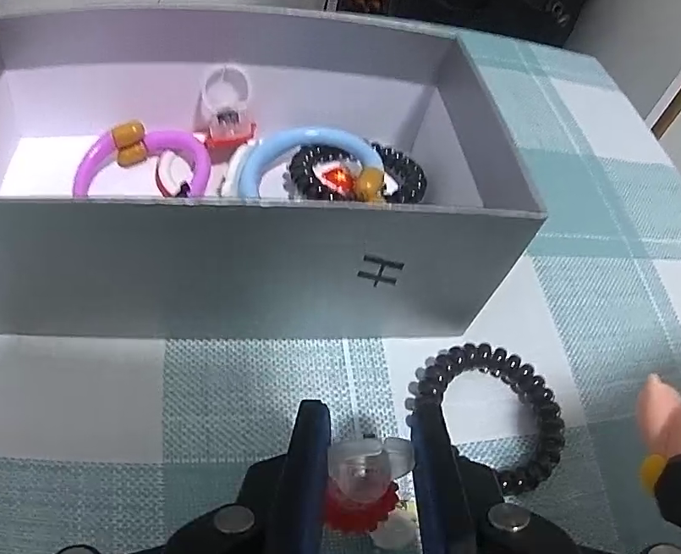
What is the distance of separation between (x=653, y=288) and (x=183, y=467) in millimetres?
210

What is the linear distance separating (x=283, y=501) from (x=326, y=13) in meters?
0.161

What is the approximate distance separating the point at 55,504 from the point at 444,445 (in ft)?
0.353

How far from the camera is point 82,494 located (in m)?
0.124

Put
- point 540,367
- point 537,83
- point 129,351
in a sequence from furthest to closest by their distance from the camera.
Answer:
point 537,83, point 540,367, point 129,351

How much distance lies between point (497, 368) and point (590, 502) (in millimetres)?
57

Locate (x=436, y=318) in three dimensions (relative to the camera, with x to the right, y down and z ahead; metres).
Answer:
(0.031, 0.013, 0.165)

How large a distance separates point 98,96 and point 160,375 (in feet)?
0.375

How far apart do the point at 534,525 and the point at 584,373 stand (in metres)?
0.123

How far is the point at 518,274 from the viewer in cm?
20.0

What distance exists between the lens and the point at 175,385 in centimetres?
14.9

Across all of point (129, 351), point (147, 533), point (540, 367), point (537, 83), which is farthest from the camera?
point (537, 83)

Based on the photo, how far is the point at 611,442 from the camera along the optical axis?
6.40 inches

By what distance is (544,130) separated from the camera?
26.6 cm

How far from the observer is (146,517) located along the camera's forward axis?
0.125 metres

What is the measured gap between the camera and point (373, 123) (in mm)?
212

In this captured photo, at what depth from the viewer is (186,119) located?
19.9cm

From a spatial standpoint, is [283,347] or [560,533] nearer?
[560,533]

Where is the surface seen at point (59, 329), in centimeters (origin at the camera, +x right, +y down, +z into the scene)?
(-8.8, 1.6, 14.6)

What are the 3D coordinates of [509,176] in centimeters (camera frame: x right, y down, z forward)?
(4.9, -3.0, 14.5)

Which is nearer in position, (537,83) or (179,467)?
(179,467)

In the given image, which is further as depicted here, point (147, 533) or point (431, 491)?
point (147, 533)

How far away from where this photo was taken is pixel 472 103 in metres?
0.170
